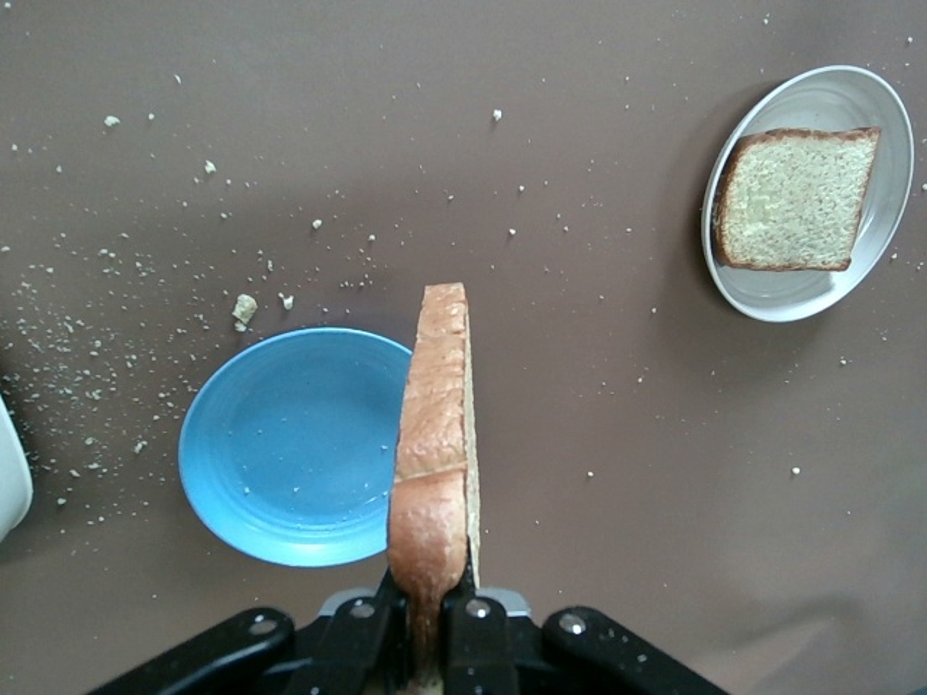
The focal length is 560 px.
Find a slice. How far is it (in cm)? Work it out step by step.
Pixel: (787, 213)
Endpoints: (796, 129), (796, 268)
Size in the image = 268 - 129 = 139 px
Actual size ≈ 10.9 cm
Depth = focal length · actual size / size in the image = 560 · 10.9 / 139 = 43.9 cm
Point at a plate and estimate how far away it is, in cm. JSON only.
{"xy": [835, 97], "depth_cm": 43.4}
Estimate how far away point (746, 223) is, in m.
0.432
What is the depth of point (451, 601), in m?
0.123
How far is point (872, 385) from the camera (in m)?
0.578
